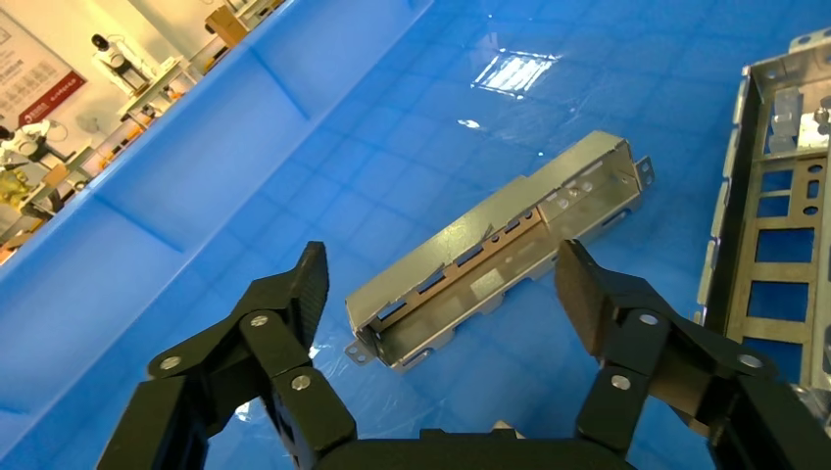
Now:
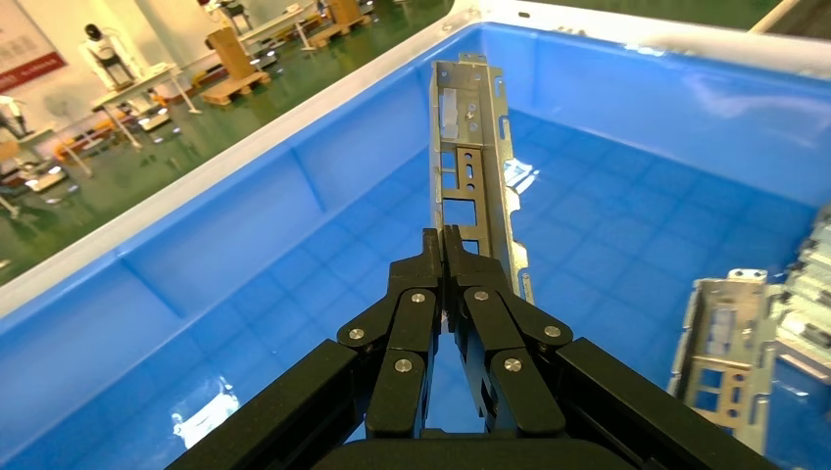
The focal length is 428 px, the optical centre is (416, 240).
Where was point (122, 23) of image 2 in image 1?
[125, 27]
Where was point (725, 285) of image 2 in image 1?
[786, 63]
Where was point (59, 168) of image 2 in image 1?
hidden
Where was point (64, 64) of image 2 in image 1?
[84, 81]
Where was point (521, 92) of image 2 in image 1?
out of view
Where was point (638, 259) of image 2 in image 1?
[667, 77]
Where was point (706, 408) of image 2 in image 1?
[771, 216]
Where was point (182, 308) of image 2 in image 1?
[179, 243]
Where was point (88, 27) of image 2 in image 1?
[94, 39]
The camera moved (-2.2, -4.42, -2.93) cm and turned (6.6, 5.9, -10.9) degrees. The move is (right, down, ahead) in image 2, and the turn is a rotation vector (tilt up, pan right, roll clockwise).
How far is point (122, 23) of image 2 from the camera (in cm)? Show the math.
Same point in image 1: (125, 27)
Lens distortion: small
With the camera's turn undone = (125, 27) rotated by (-6.6, -5.9, 10.9) degrees = (119, 18)
Disparity in y = 18 − 23 = -5 px, too small to triangulate
Depth by eye ≈ 411.5 cm
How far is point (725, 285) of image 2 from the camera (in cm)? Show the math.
Same point in image 1: (786, 63)
Lens distortion: small
With the camera's turn undone = (786, 63) rotated by (-6.6, -5.9, 10.9) degrees = (725, 190)
Disparity in y = 190 − 285 = -95 px
Pixels from centre = 190 − 240 = -50 px
Depth = (focal length × move down − pixels from centre × move ahead) / disparity = (428 × (-4.42) − (-50) × (-2.93)) / (-95) = (-1891.76 − 146.5) / (-95) = -2038.26 / (-95) = 21.5 cm
